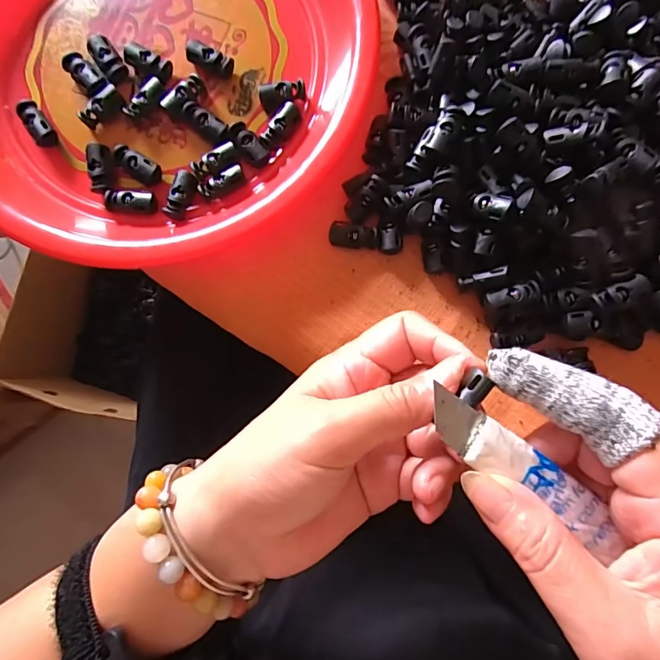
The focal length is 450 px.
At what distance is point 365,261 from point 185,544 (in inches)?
6.56

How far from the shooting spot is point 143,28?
275mm

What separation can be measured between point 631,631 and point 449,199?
0.195 metres

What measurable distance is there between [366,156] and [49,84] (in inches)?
7.91

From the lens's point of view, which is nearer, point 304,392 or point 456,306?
point 304,392

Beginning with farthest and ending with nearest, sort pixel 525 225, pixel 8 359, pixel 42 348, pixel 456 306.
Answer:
1. pixel 42 348
2. pixel 8 359
3. pixel 456 306
4. pixel 525 225

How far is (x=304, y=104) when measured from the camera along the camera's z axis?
0.873 feet

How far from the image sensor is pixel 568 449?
0.172 m

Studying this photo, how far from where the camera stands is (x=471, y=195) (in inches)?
9.36

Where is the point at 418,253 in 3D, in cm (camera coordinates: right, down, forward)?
(5.1, -4.4, 25.7)

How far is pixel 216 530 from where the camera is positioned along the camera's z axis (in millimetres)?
169

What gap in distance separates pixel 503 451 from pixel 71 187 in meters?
0.271

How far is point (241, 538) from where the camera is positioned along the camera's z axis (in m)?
0.171

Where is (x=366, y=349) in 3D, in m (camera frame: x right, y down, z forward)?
(0.016, 0.008, 0.192)

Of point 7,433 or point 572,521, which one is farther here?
point 7,433

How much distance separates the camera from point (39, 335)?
66.7 centimetres

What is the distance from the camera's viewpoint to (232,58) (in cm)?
26.7

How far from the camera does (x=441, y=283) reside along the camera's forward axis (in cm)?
25.4

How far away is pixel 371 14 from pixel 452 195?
11.3cm

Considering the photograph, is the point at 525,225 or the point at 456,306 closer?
the point at 525,225

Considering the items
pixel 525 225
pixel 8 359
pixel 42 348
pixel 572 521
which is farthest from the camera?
pixel 42 348

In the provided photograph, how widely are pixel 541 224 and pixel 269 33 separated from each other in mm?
199

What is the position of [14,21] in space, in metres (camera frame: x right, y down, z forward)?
(-0.200, -0.196, 0.283)
